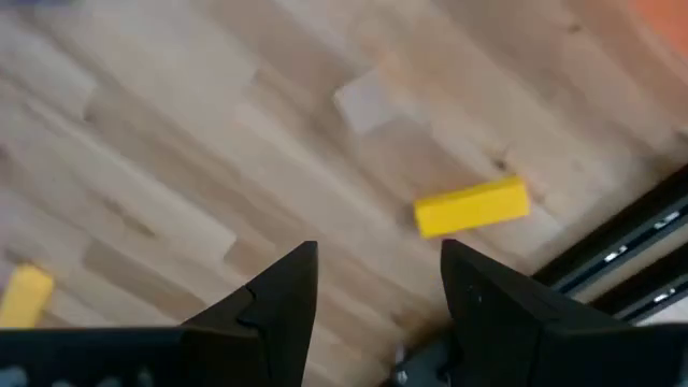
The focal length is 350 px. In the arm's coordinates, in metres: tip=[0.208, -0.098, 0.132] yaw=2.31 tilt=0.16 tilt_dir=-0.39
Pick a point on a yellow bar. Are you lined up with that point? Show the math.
Yellow bar: pixel (472, 206)
Spot straight below the gripper: (397, 135)
Offset right in the picture: about 0.054 m
Offset up in the picture: about -0.046 m
Picture right, in the arm's axes = (cos(yaw), sin(yaw)) = (cos(2.31), sin(2.31)) = (-0.674, 0.739)
Picture up, in the arm's axes = (-sin(yaw), cos(yaw)) = (-0.739, -0.674)
Move = offset right * picture right + offset up * picture up = 0.054 * (-0.674, 0.739) + (-0.046) * (-0.739, -0.674) = (-0.002, 0.071) m
Target = tip + move = (0.208, -0.098) + (-0.002, 0.071) = (0.206, -0.027) m
Length of the move = sqrt((-0.002)^2 + 0.071^2) = 0.071 m
Lined up (within 0.02 m)? 0.071 >= 0.02, so no
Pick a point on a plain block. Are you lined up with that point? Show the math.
Plain block: pixel (369, 104)
Spot straight below the gripper: (397, 135)
Offset right in the picture: about -0.019 m
Offset up in the picture: about 0.020 m
Picture right, in the arm's axes = (cos(yaw), sin(yaw)) = (cos(2.31), sin(2.31)) = (-0.674, 0.739)
Picture up, in the arm's axes = (-sin(yaw), cos(yaw)) = (-0.739, -0.674)
Move = offset right * picture right + offset up * picture up = -0.019 * (-0.674, 0.739) + 0.020 * (-0.739, -0.674) = (-0.002, -0.028) m
Target = tip + move = (0.208, -0.098) + (-0.002, -0.028) = (0.206, -0.126) m
Length of the move = sqrt((-0.002)^2 + (-0.028)^2) = 0.028 m
Lined up (within 0.02 m)? 0.028 >= 0.02, so no
